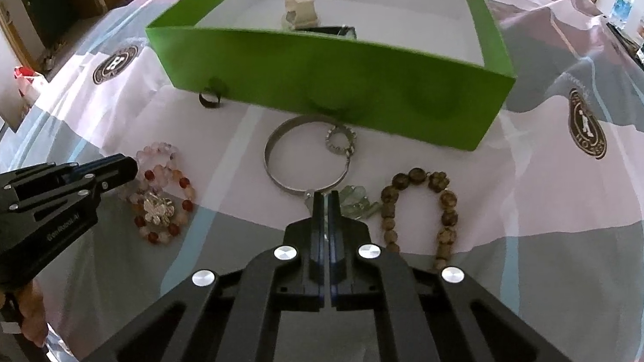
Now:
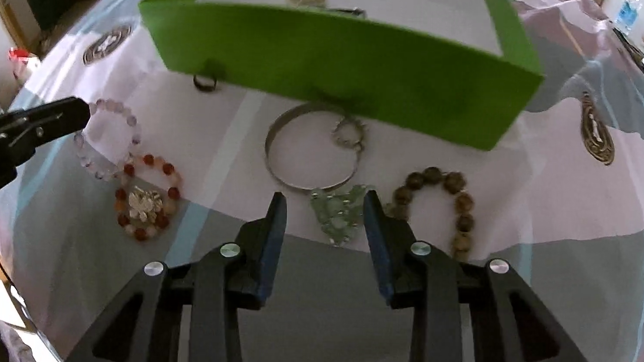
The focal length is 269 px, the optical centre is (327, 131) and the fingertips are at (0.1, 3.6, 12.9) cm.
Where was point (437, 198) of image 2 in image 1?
[422, 196]
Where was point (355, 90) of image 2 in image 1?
[346, 102]
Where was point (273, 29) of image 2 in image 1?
[267, 50]
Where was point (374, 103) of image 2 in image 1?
[363, 113]
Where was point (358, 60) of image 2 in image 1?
[344, 75]
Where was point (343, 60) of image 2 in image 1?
[330, 75]
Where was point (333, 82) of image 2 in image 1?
[326, 96]
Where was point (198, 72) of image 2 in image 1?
[202, 89]
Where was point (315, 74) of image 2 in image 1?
[309, 89]
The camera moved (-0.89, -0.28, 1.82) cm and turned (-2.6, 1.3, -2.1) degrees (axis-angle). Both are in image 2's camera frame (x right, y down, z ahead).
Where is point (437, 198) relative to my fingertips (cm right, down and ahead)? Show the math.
Same point in image 1: (422, 196)
Lens distortion: too large to triangulate
Depth ~ 14.6 cm
Right of the camera ~ 6.6 cm
Down from the camera ~ 4.0 cm
Offset = (right, down, depth) - fingertips = (6.6, 4.0, 14.6) - (0.1, 3.6, 12.9) = (6.5, 0.4, 1.7) cm
Between the fingers? no
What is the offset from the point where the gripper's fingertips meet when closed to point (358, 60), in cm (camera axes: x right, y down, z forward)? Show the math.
Same point in image 1: (344, 75)
Lens distortion: small
Without the rotation = (344, 75) rotated by (2.6, -1.3, 2.1) degrees = (340, 63)
Parallax in x = 340 - 358 = -18 px
Pixels from centre = 340 - 327 = 13 px
Depth = (focal length * move right - pixels from centre * move ahead) / parallax = (269 * (-0.89) - 13 * 1.82) / (-18) = (-239.41 - 23.66) / (-18) = -263.07 / (-18) = 14.6 cm
Right of the camera ~ 1.8 cm
Down from the camera ~ -4.0 cm
Offset = (right, down, depth) - fingertips = (1.8, -4.0, 14.6) - (0.1, 3.6, 12.9) = (1.7, -7.6, 1.7) cm
Between the fingers? no
